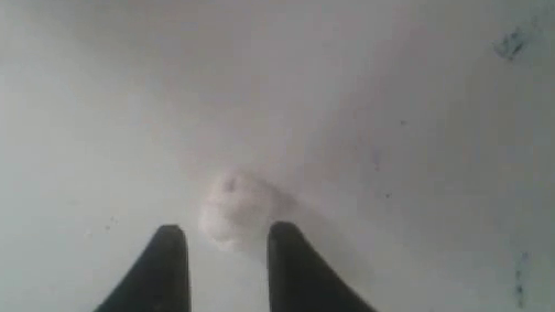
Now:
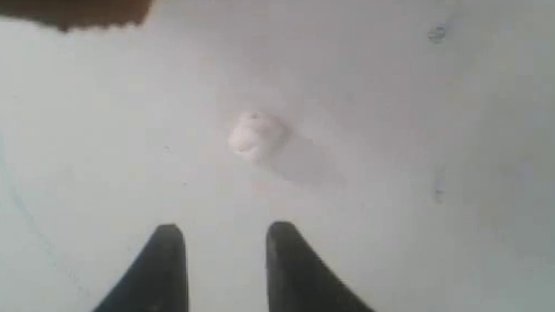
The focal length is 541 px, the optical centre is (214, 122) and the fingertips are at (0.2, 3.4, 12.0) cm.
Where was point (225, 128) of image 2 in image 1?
[191, 200]
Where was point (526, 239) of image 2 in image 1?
out of view
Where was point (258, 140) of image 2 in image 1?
[237, 229]
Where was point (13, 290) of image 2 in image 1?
out of view
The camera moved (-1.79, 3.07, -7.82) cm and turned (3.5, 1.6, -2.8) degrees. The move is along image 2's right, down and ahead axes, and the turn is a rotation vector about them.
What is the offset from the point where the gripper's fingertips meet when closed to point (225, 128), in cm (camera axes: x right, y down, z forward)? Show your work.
Match in image 1: (191, 200)
Lens distortion: small
Corrected for the turn = (191, 200) rotated by (-3.5, -1.6, 2.8) degrees = (171, 233)
Parallax in y = 233 - 128 = 105 px
Pixels from centre = 233 - 122 = 111 px
Depth = (focal length × move down - pixels from centre × move ahead) / parallax = (541 × 3.07 - 111 × (-7.82)) / 105 = (1660.87 - (-868.02)) / 105 = 2528.89 / 105 = 24.1 cm
Right of the camera = (x - centre x) × depth / focal length = (225 - 214) × 24.1 / 541 = 0.5 cm
Down from the camera = (y - centre y) × depth / focal length = (128 - 122) × 24.1 / 541 = 0.3 cm
Offset = (right, down, depth) - fingertips = (0.5, 0.3, 24.1) - (0.2, 3.4, 12.0) = (0.3, -3.1, 12.1) cm
Between the fingers? no
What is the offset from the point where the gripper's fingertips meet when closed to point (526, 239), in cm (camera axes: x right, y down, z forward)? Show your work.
Match in image 1: out of view, so can't triangulate
Depth by eye ≈ 23.4 cm
Right of the camera ≈ 13.3 cm
Down from the camera ≈ 5.0 cm
Offset = (right, down, depth) - fingertips = (13.3, 5.0, 23.4) - (0.2, 3.4, 12.0) = (13.1, 1.6, 11.4) cm
Between the fingers? no
